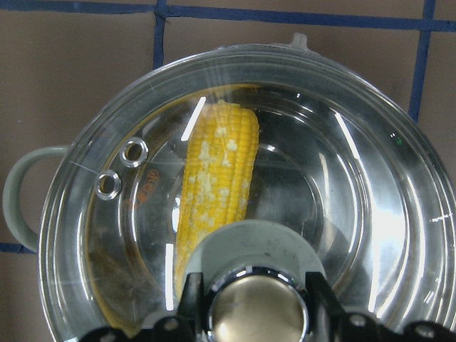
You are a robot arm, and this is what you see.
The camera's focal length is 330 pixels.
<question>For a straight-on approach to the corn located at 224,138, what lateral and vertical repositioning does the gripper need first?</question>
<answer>left 1.6 cm, up 7.2 cm</answer>
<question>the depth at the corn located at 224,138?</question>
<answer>22.5 cm</answer>
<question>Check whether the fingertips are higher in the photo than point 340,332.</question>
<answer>yes</answer>
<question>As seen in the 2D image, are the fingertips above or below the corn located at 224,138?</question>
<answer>below</answer>
